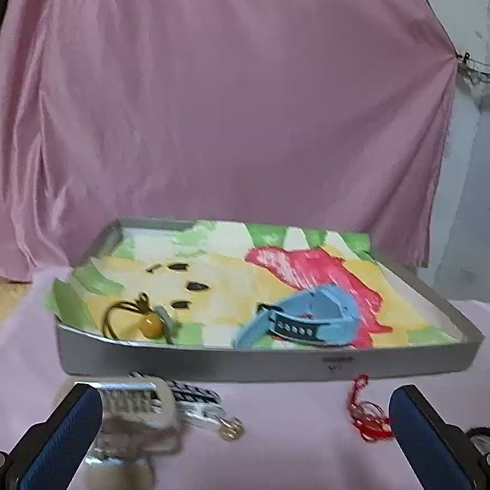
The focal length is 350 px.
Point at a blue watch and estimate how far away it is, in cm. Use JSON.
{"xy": [303, 322], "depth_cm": 26.0}
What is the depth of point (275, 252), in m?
0.426
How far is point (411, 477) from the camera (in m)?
0.167
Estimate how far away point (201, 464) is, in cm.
16.2
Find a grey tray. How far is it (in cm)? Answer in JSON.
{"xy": [269, 367], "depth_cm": 21.7}
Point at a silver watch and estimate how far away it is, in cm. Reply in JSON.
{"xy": [145, 404], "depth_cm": 16.1}
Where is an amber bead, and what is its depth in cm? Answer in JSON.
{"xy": [150, 322], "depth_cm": 24.4}
